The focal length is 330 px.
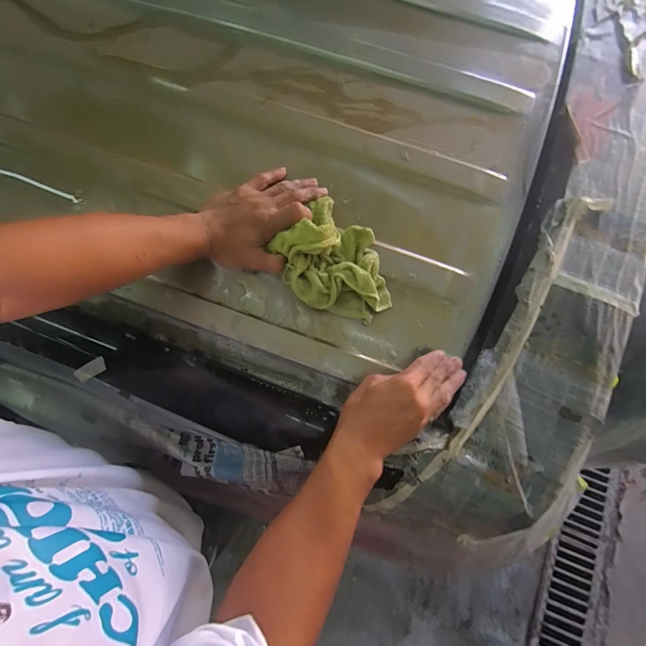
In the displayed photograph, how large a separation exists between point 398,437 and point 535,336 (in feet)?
0.755

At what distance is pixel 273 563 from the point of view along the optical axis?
0.304 meters

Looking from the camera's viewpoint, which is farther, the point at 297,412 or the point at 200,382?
the point at 200,382

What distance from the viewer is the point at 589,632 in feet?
5.558

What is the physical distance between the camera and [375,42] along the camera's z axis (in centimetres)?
51.9

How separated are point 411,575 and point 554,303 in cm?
184.6

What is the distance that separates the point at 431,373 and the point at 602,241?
0.311m

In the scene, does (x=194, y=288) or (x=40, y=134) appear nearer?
(x=194, y=288)

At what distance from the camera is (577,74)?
517 millimetres

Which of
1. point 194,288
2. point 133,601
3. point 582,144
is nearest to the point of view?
point 133,601

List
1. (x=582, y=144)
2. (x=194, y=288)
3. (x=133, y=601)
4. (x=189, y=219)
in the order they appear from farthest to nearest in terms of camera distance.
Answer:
(x=582, y=144) → (x=194, y=288) → (x=189, y=219) → (x=133, y=601)

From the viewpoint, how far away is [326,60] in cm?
49.8

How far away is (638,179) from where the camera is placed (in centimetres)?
47.3

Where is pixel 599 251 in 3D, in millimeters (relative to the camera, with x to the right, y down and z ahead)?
(373, -97, 444)

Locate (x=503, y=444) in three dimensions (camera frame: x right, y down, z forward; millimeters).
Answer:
(216, 145, 394)

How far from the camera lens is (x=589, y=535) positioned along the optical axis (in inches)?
69.10

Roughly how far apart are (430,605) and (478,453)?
6.061 feet

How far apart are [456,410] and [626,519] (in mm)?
2246

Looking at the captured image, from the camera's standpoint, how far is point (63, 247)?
11.38 inches

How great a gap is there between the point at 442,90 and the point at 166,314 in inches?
20.56

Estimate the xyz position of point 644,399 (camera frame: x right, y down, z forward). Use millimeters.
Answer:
(748, 178, 766)

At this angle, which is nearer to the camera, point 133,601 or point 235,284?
point 133,601

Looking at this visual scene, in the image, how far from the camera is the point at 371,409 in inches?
13.67
